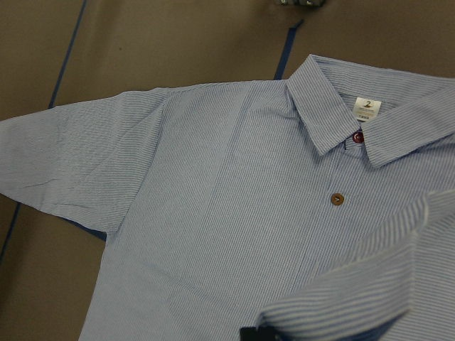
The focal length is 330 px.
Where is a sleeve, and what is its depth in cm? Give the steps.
Location: (76, 160)
Endpoints: (83, 102), (83, 225)
Size in the image = 225 - 102 = 123 px
Actual size ≈ 19.9 cm
Distance = focal length * actual size / size in the image = 330 * 19.9 / 123 = 53.4 cm
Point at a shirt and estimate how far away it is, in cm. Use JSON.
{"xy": [209, 182], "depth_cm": 41.0}
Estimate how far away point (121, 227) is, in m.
0.464
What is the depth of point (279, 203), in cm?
37.4
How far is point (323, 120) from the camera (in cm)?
36.9
